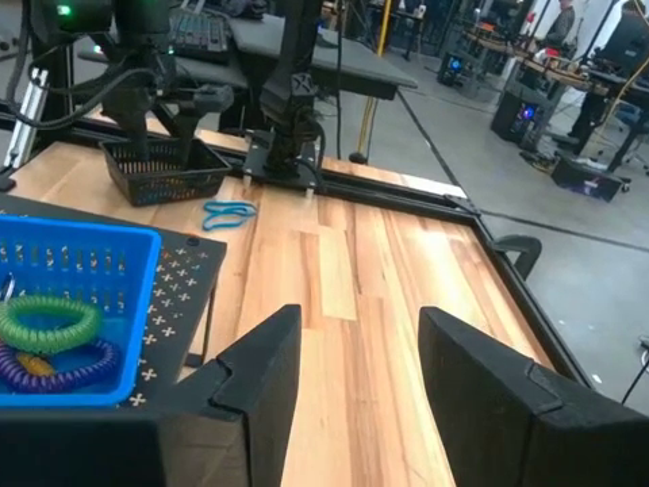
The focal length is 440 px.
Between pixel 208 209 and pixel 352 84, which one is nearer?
pixel 208 209

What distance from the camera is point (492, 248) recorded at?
2.404 feet

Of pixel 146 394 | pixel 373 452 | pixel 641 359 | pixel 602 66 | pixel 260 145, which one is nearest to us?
pixel 146 394

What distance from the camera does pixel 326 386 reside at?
0.428 meters

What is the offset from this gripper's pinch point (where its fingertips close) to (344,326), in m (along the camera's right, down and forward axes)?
(0.011, 0.077, 0.397)

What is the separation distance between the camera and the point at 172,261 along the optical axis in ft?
1.017

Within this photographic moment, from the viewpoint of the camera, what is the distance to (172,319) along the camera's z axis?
0.864ft

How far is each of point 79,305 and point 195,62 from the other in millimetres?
951

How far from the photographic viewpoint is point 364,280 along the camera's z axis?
1.948 feet

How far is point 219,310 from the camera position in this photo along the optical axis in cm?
48.0

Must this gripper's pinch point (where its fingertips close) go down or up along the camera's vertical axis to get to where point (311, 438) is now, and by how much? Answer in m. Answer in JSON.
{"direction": "down", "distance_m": 0.149}

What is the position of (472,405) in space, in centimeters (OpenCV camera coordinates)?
(2.6, 2.8, 7.6)

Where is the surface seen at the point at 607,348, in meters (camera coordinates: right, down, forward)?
(1.392, 0.515, 2.127)

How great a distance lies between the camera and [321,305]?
529 mm

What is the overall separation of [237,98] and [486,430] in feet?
3.528

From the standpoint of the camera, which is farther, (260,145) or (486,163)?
(486,163)

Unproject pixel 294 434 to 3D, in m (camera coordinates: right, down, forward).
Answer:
(-0.026, 0.165, 0.376)

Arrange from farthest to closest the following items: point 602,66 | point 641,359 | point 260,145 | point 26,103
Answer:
point 602,66 > point 641,359 > point 260,145 > point 26,103

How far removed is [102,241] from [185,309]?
6.6 centimetres

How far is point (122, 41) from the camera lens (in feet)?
1.566

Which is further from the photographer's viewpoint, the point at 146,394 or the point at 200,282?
the point at 200,282

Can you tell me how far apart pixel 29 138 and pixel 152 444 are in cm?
75.7

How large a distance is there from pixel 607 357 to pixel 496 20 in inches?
177.08

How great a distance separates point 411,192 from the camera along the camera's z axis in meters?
0.855

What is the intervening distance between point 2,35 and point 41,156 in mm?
3968

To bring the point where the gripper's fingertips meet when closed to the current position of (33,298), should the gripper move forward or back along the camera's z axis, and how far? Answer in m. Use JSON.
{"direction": "forward", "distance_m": 0.115}

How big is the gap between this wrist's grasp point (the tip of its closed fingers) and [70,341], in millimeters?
164
